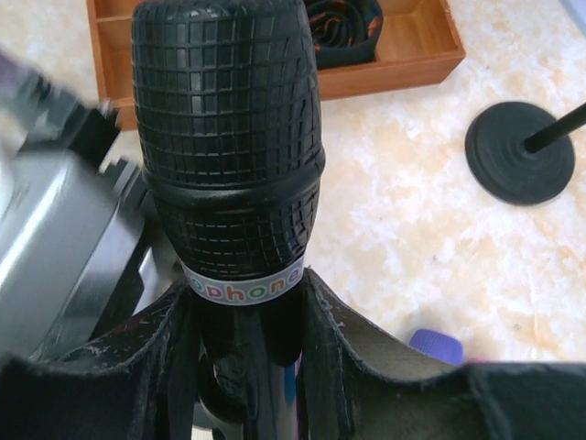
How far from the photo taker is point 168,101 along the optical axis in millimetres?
75

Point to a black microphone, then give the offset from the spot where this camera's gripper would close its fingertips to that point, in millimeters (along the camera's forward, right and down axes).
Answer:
(229,137), offset (-71, 3, -38)

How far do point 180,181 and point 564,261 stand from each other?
1.435 feet

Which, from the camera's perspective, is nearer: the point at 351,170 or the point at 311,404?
the point at 311,404

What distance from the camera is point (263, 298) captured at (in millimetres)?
103

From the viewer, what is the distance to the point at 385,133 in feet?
1.324

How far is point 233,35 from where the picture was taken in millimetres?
72

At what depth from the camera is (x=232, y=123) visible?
7.6 centimetres

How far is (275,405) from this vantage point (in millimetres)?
128

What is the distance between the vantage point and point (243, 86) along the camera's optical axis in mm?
74

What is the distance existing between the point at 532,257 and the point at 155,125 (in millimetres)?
418

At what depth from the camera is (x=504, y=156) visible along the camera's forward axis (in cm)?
39.8

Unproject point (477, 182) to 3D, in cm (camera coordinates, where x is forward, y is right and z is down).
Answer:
(40.8, 18.3, -3.7)

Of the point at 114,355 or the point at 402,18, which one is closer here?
the point at 114,355

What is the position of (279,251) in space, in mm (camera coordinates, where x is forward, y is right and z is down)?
(95, -3, 8)

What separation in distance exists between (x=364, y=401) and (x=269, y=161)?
0.155 feet

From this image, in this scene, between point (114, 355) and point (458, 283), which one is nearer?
point (114, 355)

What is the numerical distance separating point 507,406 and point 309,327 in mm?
86
